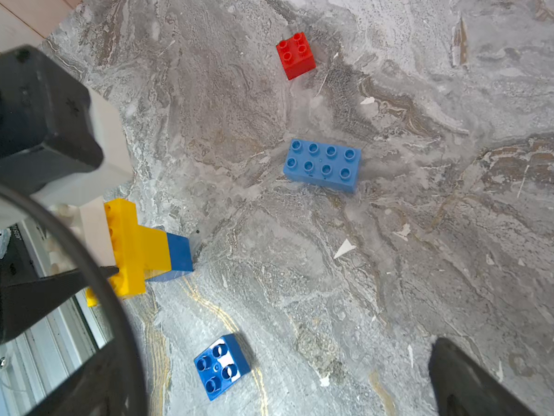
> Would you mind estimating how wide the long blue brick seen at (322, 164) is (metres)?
Approximately 0.036 metres.
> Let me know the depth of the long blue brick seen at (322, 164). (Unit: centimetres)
Approximately 27.4 centimetres.
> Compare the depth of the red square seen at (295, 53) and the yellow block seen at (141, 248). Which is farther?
The red square.
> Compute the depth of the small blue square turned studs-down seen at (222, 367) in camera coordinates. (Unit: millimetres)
Approximately 250 millimetres.
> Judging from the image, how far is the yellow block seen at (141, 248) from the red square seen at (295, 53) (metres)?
Approximately 0.226 metres.
